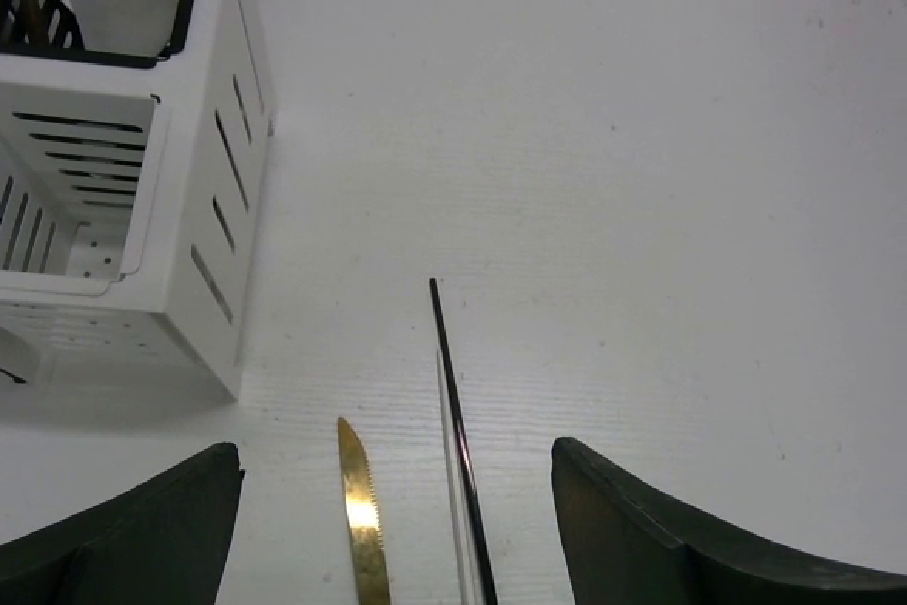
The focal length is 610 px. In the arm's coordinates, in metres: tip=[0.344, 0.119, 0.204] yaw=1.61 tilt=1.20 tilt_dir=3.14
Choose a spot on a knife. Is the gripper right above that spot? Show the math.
Knife: pixel (357, 477)
Going straight down, the gripper lands at: (375, 520)
Offset right in the image ≈ -0.009 m
Offset up in the image ≈ 0.022 m
Image right, in the arm's axes = (cos(yaw), sin(yaw)) = (cos(1.61), sin(1.61)) = (-0.039, 0.999)
Image up, in the arm's axes = (-sin(yaw), cos(yaw)) = (-0.999, -0.039)
Move = offset right × image right + offset up × image up = -0.009 × (-0.039, 0.999) + 0.022 × (-0.999, -0.039) = (-0.022, -0.010) m
Goal = tip + move = (0.344, 0.119) + (-0.022, -0.010) = (0.322, 0.109) m
Length of the move = √((-0.022)² + (-0.010)²) = 0.024 m
Lined up (within 0.02 m)? 0.024 ≥ 0.02, so no
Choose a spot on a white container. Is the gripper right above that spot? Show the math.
White container: pixel (90, 192)
Going straight down, the gripper lands at: (375, 520)
Offset right in the image ≈ -0.139 m
Offset up in the image ≈ 0.149 m
Image right, in the arm's axes = (cos(yaw), sin(yaw)) = (cos(1.61), sin(1.61)) = (-0.039, 0.999)
Image up, in the arm's axes = (-sin(yaw), cos(yaw)) = (-0.999, -0.039)
Move = offset right × image right + offset up × image up = -0.139 × (-0.039, 0.999) + 0.149 × (-0.999, -0.039) = (-0.143, -0.145) m
Goal = tip + move = (0.344, 0.119) + (-0.143, -0.145) = (0.201, -0.026) m
Length of the move = √((-0.143)² + (-0.145)²) = 0.204 m
Lined up (within 0.02 m)? 0.204 ≥ 0.02, so no
